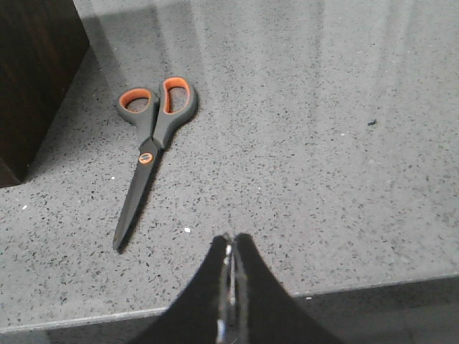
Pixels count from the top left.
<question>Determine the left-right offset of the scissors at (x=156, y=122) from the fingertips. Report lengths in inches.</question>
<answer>2.5 inches to the left</answer>
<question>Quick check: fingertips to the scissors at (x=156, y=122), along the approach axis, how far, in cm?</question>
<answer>20.8 centimetres</answer>
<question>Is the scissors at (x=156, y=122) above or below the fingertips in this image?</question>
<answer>above</answer>
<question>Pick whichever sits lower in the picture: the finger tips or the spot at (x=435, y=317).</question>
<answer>the spot at (x=435, y=317)</answer>
